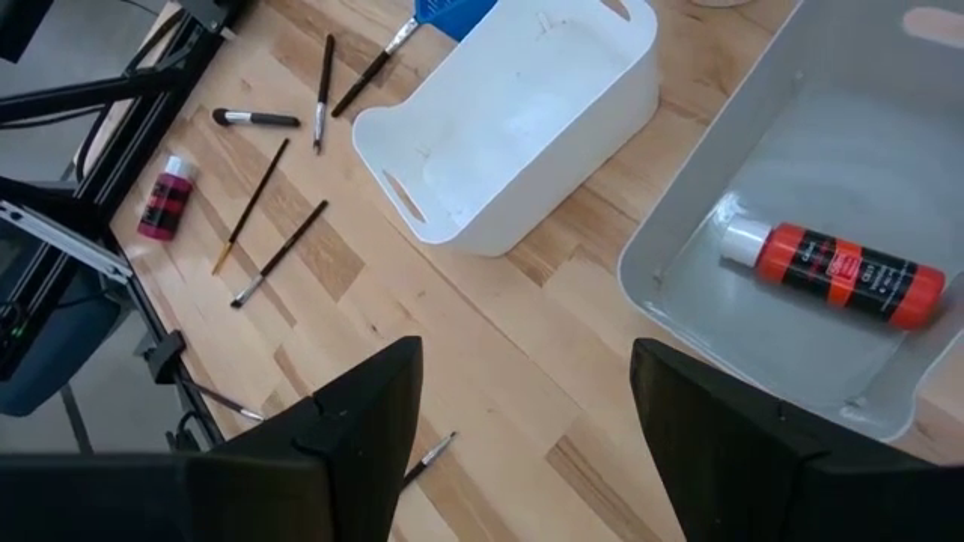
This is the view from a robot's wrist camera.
Q: Would the white cap near 747,232 survive a crop that discards everything to the left of the gripper?
A. yes
B. no
A: A
Q: Would shifting the gripper to the right, as the camera sees it, shrink its sideways misalignment with the white cap near 747,232?
A. no
B. yes
A: B
